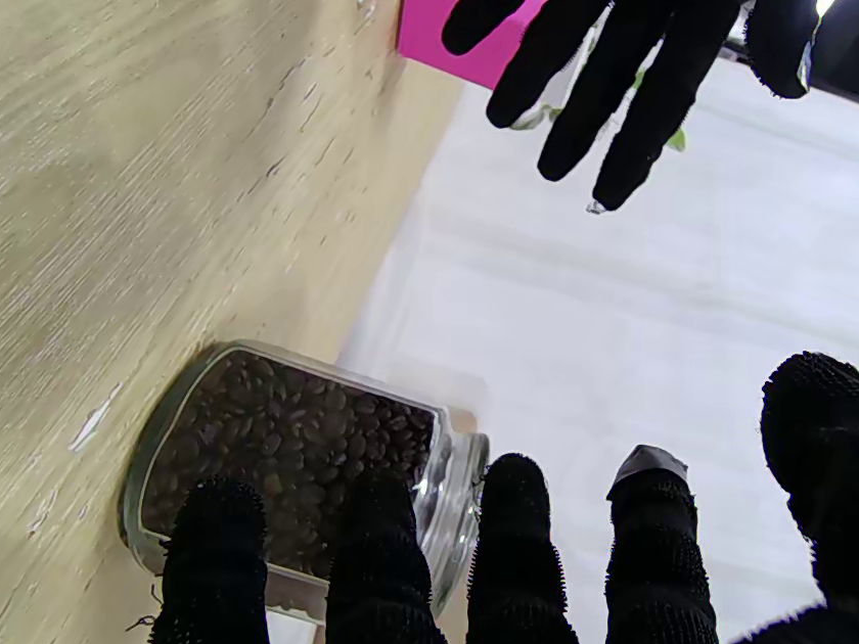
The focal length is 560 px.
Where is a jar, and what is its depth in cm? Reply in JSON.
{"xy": [268, 420], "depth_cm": 25.2}
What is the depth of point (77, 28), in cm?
13.1
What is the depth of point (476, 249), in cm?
78.6
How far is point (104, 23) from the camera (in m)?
0.14
